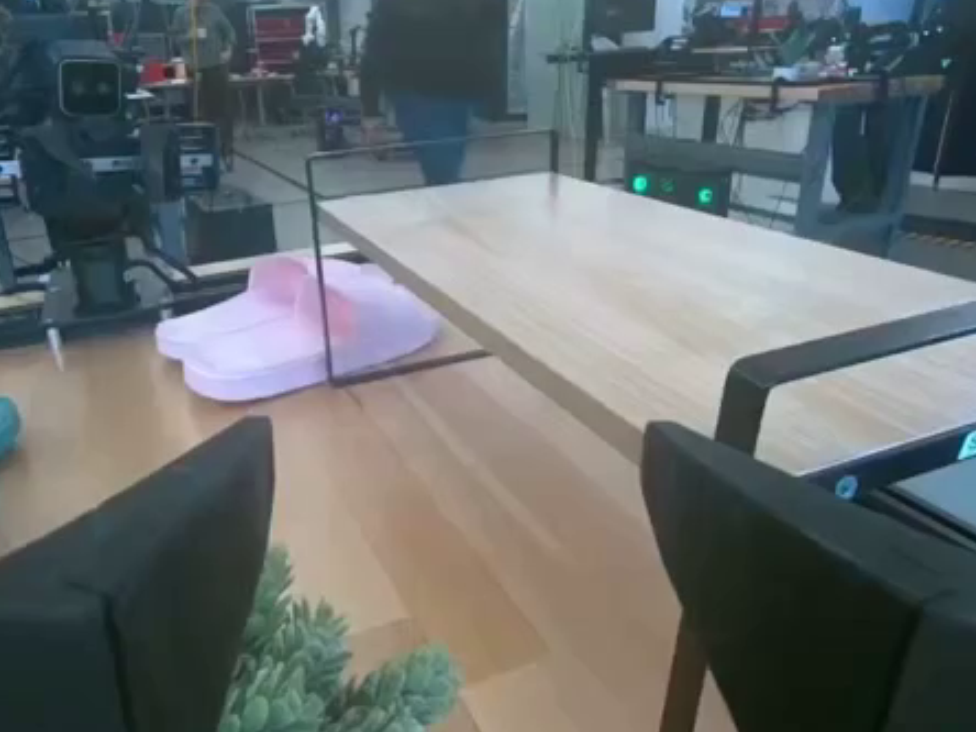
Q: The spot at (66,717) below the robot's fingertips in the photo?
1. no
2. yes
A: 2.
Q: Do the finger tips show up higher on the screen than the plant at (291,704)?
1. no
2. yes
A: 2.
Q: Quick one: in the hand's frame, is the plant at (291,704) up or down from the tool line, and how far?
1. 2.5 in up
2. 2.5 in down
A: 2.
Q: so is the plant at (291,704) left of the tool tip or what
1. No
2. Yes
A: 2.
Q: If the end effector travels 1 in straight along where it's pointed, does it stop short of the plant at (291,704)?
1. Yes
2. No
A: 2.
